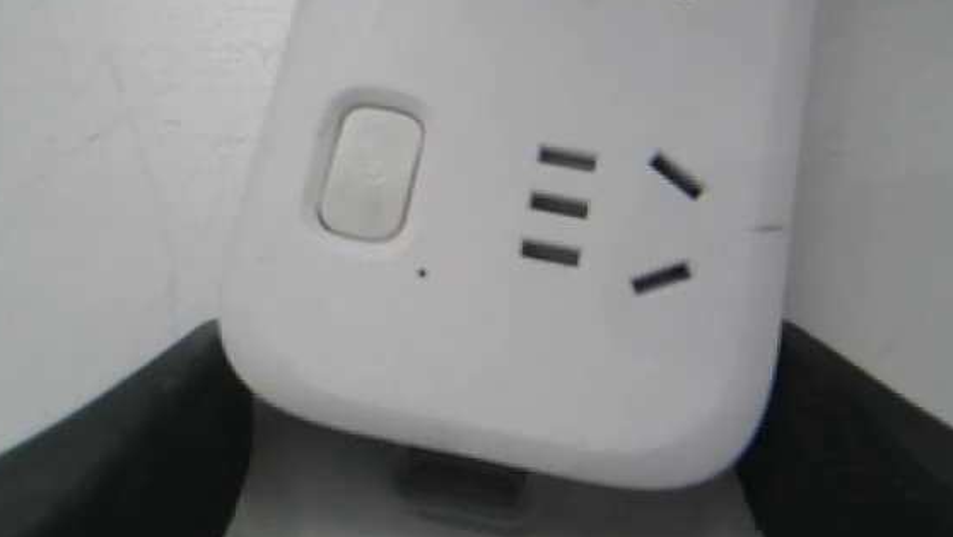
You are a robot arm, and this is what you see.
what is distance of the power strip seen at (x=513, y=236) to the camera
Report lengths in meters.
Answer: 0.093 m from the camera.
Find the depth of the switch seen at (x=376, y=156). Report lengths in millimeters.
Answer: That's 97 mm.
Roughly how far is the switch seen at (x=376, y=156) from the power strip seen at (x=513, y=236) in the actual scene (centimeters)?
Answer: Straight line: 1.8 cm.
